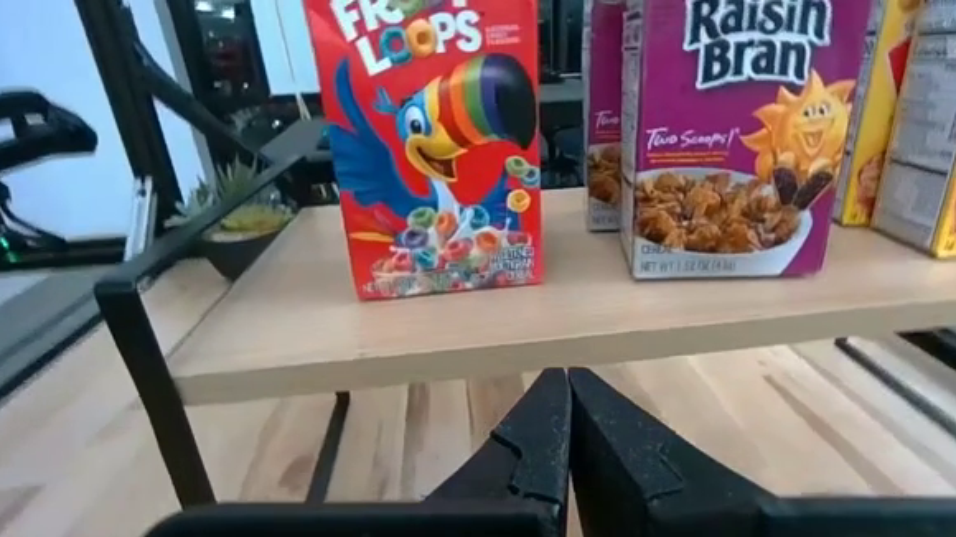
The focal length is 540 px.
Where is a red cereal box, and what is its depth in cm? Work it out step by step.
Location: (424, 60)
Endpoints: (331, 150), (537, 143)
Size in pixels = √((537 - 331)² + (150 - 143)²) = 206 px
Real size ≈ 7.2 cm
Distance = focal length × real size / size in pixels = 540 × 7.2 / 206 = 18.9 cm
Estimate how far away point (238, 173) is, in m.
0.639
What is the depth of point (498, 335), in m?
0.181
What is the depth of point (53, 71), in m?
2.355
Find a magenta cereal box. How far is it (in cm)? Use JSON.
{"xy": [739, 71], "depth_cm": 18.0}
